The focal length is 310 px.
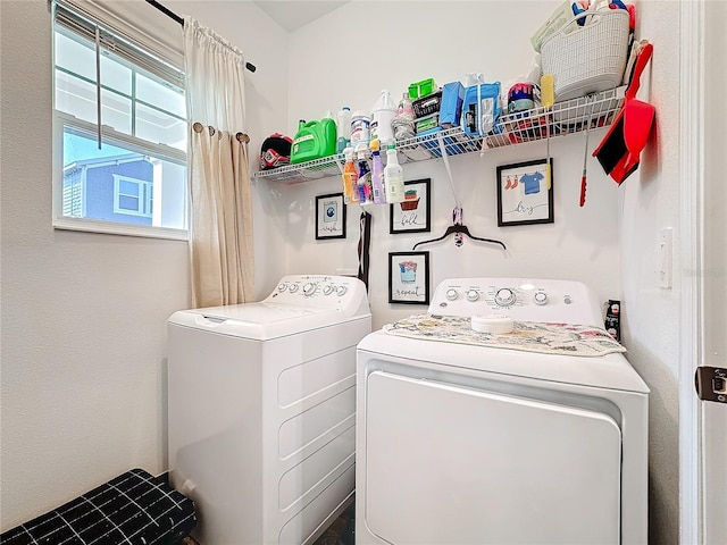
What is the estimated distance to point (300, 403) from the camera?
1246 mm

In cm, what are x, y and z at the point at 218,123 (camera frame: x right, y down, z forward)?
(-81, -84, 176)

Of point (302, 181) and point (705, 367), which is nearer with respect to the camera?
point (705, 367)

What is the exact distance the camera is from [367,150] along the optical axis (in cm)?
159

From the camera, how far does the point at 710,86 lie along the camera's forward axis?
0.58 meters

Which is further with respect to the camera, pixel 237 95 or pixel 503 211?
pixel 237 95

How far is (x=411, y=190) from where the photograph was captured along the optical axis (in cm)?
182

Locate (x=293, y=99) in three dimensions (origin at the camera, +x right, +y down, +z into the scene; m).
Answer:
(-0.52, -1.29, 2.34)

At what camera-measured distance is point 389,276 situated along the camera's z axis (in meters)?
1.89

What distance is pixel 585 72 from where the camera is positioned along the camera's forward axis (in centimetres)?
107

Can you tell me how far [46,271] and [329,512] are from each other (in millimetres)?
1547

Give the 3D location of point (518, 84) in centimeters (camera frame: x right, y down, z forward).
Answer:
(62, -75, 125)

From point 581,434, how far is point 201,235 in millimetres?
1735

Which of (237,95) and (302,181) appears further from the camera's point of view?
(302,181)

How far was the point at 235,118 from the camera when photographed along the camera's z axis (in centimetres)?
184

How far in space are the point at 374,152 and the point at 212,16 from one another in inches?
51.4

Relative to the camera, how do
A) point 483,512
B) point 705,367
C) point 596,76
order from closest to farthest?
point 705,367
point 483,512
point 596,76

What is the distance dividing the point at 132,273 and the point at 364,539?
1459mm

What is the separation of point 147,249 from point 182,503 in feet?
3.66

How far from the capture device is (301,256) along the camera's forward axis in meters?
2.25

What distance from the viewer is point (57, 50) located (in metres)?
1.32

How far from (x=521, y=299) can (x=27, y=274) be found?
1935 mm

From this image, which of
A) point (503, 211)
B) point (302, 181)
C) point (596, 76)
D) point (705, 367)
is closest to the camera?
point (705, 367)
